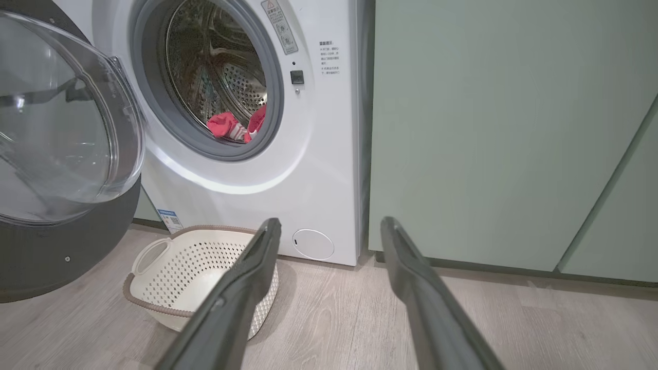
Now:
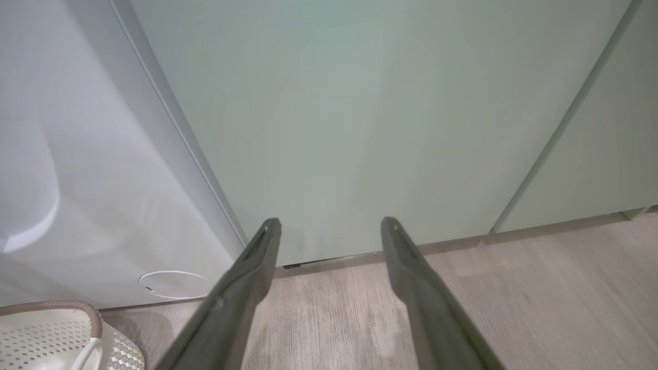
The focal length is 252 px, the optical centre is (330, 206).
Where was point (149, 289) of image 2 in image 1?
[295, 242]
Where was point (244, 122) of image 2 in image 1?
[398, 150]
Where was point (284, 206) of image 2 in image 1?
[400, 204]
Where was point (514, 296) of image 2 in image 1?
[571, 332]
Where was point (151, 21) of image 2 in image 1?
[377, 102]
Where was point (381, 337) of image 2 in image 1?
hidden
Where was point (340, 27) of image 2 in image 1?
[460, 113]
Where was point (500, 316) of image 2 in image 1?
[553, 342]
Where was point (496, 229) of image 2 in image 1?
[560, 269]
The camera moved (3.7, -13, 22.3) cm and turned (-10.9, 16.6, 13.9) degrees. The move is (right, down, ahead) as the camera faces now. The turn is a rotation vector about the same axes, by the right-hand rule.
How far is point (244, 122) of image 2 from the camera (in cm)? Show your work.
Match in image 1: (398, 150)
Lens distortion: small
Corrected for the turn = (398, 150) rotated by (10.9, -16.6, -13.9) degrees = (304, 93)
Parallax in x = 304 - 244 = 60 px
Pixels from centre = 304 - 330 = -26 px
Depth = (focal length * move right - pixels from centre * move ahead) / parallax = (252 * 3.7 - (-26) * 22.3) / 60 = (932.4 - (-579.8)) / 60 = 1512.2 / 60 = 25.2 cm
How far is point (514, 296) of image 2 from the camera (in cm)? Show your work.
Match in image 1: (571, 332)
Lens distortion: too large to triangulate
Estimated depth: about 48.2 cm
